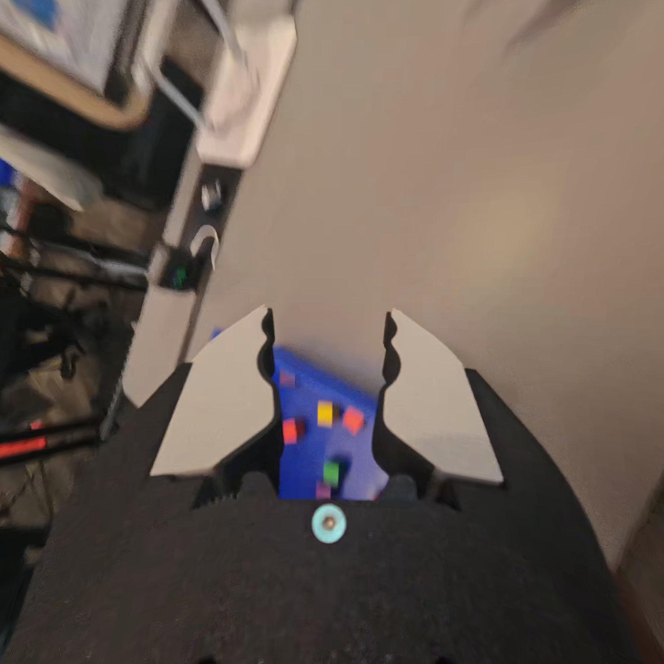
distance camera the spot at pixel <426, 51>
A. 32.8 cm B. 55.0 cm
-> A
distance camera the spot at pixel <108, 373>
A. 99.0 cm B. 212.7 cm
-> B
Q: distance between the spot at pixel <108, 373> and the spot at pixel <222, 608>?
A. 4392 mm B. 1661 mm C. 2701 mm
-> C
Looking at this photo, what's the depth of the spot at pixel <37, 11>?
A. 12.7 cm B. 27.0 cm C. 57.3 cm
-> B
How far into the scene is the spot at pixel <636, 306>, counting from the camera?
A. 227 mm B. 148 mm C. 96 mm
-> A
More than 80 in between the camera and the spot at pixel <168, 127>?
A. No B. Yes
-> A
